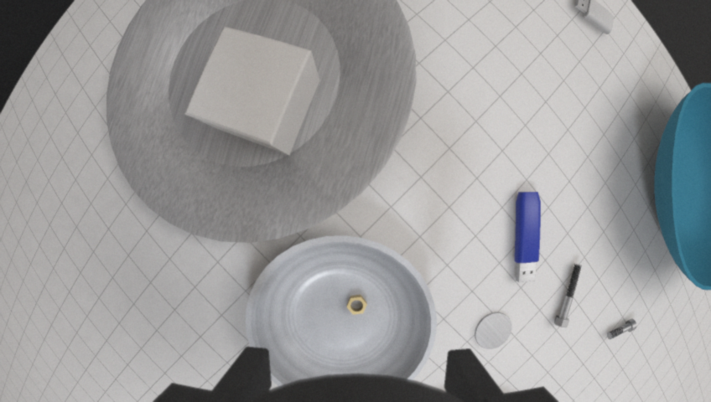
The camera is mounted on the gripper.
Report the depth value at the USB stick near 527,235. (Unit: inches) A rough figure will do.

7 inches

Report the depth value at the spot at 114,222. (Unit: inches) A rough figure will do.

7 inches

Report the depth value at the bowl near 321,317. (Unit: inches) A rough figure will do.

7 inches

